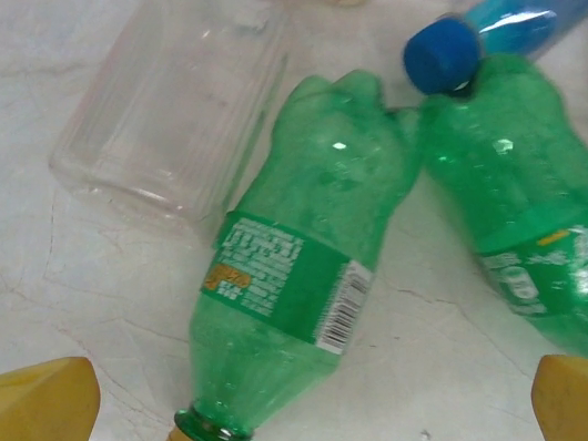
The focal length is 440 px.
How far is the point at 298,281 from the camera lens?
14.0 cm

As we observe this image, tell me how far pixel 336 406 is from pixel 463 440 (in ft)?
0.194

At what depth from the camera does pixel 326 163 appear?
6.20 inches

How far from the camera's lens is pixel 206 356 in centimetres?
14.6

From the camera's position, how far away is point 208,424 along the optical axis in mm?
150

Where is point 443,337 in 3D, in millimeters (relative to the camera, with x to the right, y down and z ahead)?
(69, 54, 199)

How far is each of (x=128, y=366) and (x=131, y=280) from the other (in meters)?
0.036

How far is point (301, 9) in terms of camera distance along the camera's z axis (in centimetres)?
22.5

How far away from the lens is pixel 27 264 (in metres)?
0.193

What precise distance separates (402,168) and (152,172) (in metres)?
0.090

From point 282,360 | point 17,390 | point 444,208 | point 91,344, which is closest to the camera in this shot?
point 17,390

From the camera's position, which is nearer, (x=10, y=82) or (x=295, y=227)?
(x=295, y=227)

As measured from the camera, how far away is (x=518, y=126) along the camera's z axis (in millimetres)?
166

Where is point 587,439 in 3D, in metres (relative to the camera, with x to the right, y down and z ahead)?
(0.052, 0.039, 0.075)

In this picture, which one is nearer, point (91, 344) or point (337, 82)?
point (337, 82)

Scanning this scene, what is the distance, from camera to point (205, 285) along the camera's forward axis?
0.490ft

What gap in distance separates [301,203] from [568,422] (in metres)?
0.097

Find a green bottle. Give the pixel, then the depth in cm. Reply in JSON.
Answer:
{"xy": [295, 283], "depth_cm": 14.0}
